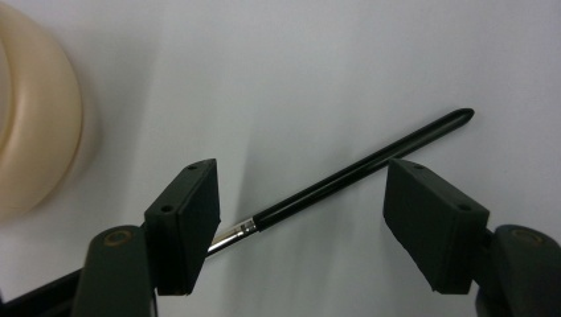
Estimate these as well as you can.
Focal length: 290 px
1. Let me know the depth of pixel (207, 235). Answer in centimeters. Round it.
8 cm, roughly.
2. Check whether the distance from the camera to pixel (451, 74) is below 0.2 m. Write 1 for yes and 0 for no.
1
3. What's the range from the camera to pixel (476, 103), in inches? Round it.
I'd say 5 in.
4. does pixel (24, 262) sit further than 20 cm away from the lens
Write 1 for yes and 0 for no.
0
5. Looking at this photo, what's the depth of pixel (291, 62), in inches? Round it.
Close to 5 in.
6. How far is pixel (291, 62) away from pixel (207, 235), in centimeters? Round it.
About 8 cm apart.
